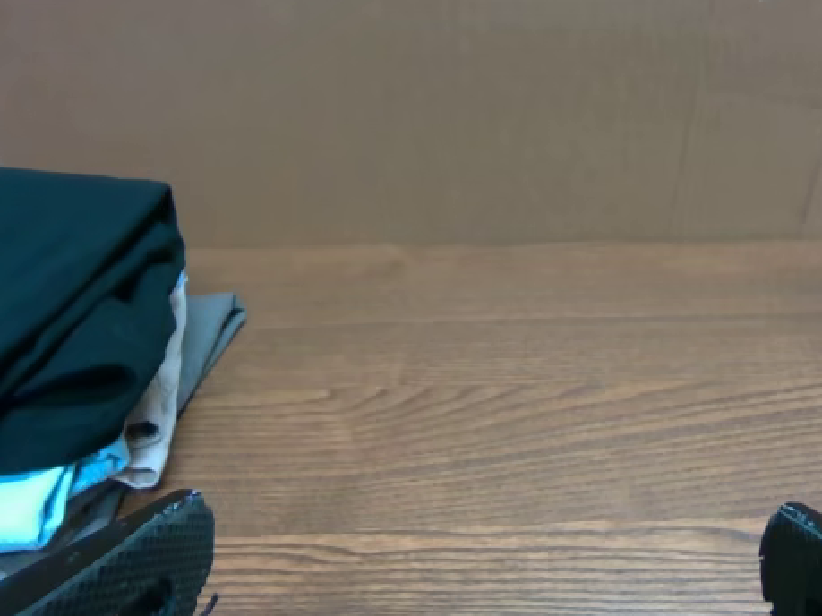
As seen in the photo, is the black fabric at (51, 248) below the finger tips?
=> No.
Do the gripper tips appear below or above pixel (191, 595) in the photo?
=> Above.
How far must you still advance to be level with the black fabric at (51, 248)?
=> Approx. 0.226 meters.
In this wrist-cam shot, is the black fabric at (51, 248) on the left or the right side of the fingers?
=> Left.
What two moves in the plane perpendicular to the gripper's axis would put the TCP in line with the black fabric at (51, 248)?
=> 0.240 meters left, 0.031 meters down.
